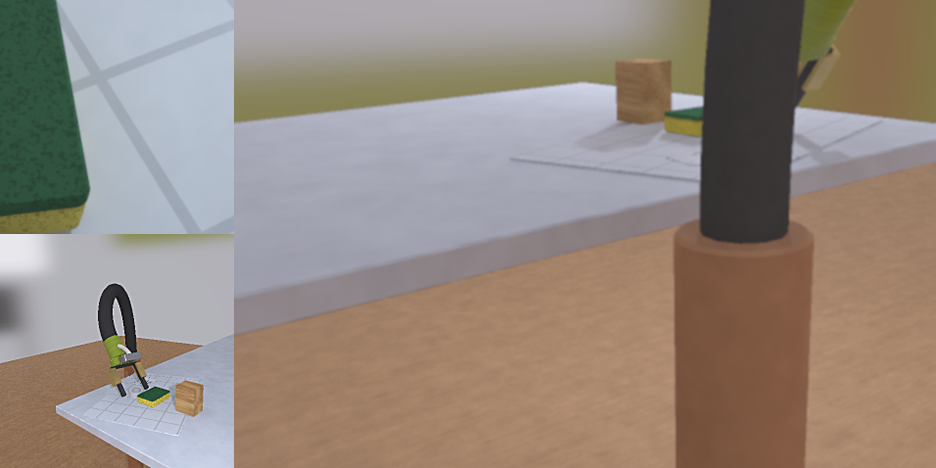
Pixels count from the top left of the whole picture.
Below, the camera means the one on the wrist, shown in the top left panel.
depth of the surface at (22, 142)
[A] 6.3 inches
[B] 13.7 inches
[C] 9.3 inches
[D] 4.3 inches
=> D
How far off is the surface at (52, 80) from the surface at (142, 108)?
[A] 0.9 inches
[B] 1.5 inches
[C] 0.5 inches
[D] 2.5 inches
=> B
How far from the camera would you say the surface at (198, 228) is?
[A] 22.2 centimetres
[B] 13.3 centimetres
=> B
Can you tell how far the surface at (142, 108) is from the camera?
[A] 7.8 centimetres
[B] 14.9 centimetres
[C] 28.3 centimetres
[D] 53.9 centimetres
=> B
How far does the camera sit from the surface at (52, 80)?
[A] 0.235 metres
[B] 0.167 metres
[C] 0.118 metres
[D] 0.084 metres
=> C
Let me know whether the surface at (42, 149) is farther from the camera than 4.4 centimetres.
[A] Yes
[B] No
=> A
